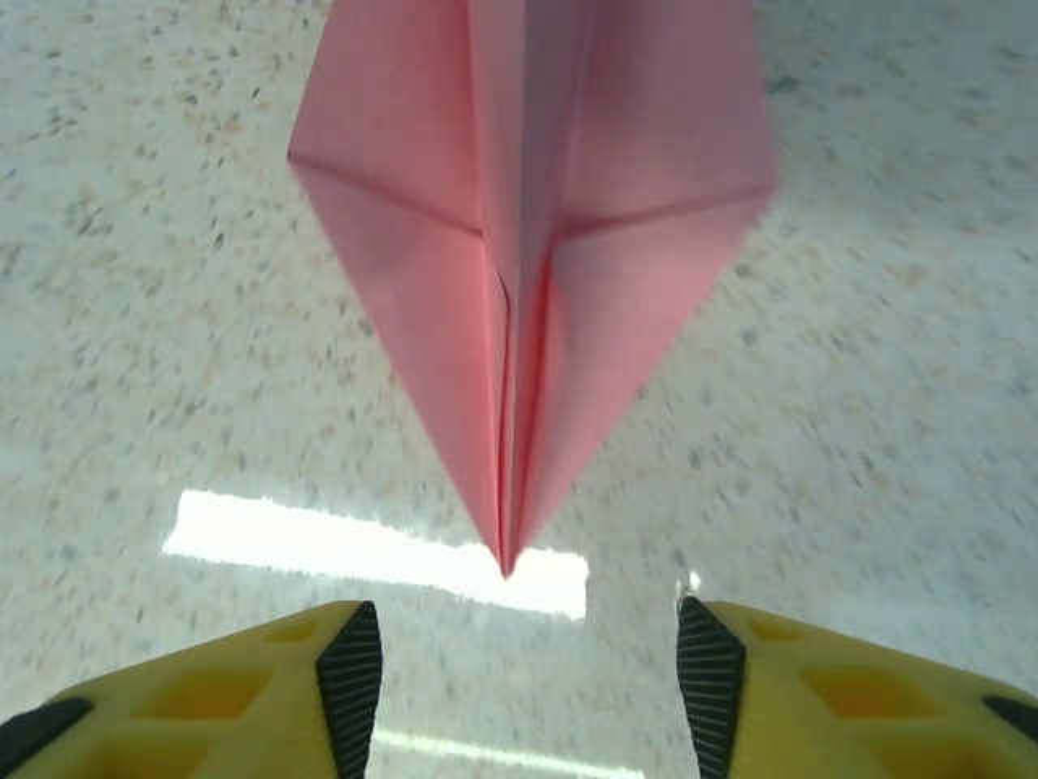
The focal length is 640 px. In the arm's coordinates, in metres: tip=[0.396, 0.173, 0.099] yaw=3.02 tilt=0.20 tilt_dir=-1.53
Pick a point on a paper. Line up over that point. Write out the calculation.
Paper: at (536, 177)
Spot straight below the gripper: (539, 441)
Offset right in the picture ≈ 0.000 m
Offset up in the picture ≈ 0.068 m
Picture right, in the arm's axes = (cos(yaw), sin(yaw)) = (cos(3.02), sin(3.02)) = (-0.993, 0.121)
Picture up, in the arm's axes = (-sin(yaw), cos(yaw)) = (-0.121, -0.993)
Move = offset right * picture right + offset up * picture up = 0.000 * (-0.993, 0.121) + 0.068 * (-0.121, -0.993) = (-0.008, -0.068) m
Goal = tip + move = (0.396, 0.173) + (-0.008, -0.068) = (0.388, 0.105) m
Length of the move = sqrt((-0.008)^2 + (-0.068)^2) = 0.068 m
Already lined up (within 0.02 m)? 0.068 >= 0.02, so no
